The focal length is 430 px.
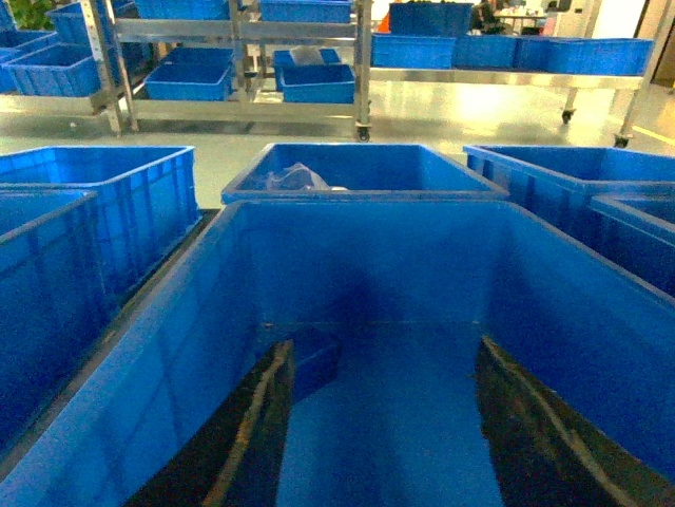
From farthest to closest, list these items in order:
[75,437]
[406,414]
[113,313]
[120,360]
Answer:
1. [113,313]
2. [406,414]
3. [120,360]
4. [75,437]

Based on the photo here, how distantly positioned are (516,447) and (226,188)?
481 mm

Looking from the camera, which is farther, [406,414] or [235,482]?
[406,414]

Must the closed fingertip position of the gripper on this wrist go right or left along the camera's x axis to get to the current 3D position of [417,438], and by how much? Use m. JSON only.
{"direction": "right", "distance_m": 0.051}

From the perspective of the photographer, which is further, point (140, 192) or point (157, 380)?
point (140, 192)

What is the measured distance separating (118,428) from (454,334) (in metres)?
0.39

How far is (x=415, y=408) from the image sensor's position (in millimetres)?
396

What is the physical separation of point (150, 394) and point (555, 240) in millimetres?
335

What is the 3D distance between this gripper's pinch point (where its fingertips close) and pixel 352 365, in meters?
0.36

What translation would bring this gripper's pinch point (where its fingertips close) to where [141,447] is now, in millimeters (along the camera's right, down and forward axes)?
(-108, 66, 106)

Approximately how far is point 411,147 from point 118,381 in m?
0.81

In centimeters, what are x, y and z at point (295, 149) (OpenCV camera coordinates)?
(-10.9, -24.7, 91.4)

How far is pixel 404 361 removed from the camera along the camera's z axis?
18.07 inches

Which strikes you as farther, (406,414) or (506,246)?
(506,246)

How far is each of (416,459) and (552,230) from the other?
23.3 centimetres

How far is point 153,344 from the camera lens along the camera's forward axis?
223mm

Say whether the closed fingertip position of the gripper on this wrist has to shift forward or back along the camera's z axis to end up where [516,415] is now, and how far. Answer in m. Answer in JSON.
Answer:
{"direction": "back", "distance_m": 0.019}

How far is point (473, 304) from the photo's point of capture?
51.7 cm

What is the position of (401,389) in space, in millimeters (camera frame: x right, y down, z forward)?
(54, 123, 421)

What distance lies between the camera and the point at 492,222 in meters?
0.49

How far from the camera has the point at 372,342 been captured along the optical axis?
0.49m

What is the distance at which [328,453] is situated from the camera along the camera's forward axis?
34.9 centimetres

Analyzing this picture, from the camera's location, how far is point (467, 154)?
910 millimetres

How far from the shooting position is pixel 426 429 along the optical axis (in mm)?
372

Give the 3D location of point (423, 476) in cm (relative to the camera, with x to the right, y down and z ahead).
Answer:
(5.9, 16.5, 33.0)

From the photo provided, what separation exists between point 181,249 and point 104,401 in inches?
25.15

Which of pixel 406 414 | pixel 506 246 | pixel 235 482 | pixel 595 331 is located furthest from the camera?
pixel 506 246
